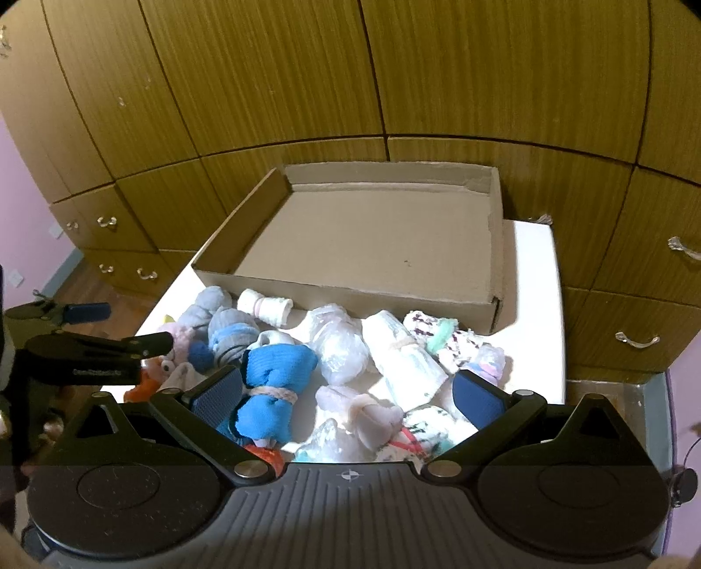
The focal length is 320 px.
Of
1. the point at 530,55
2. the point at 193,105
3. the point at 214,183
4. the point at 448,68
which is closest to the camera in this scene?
the point at 530,55

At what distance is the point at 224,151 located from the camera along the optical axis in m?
0.453

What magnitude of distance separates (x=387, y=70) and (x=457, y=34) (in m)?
0.089

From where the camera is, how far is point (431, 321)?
0.240 metres

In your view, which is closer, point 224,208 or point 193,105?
point 193,105

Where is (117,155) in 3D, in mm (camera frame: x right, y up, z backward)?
(-510, 335, -531)

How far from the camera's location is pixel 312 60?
0.974 feet

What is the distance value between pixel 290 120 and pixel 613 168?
405mm

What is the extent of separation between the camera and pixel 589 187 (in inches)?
11.66

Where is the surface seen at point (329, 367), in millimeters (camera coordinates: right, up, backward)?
(-14, -43, -235)

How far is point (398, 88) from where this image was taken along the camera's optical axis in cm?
29.8

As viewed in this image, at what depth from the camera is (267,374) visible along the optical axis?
223mm

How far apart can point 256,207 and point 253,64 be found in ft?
0.647

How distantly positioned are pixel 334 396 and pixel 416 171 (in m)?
0.302

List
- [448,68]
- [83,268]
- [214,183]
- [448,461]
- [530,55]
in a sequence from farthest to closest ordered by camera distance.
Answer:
[83,268]
[214,183]
[448,68]
[530,55]
[448,461]

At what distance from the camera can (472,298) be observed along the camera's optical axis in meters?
0.293

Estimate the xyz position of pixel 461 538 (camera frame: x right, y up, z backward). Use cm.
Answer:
(1.7, -3.6, -4.0)

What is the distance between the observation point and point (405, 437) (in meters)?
0.198

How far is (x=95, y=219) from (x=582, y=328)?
1291 millimetres

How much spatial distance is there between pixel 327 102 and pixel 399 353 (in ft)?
1.011

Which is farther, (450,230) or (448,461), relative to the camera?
(450,230)

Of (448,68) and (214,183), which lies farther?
(214,183)

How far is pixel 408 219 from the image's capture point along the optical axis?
37.6 cm
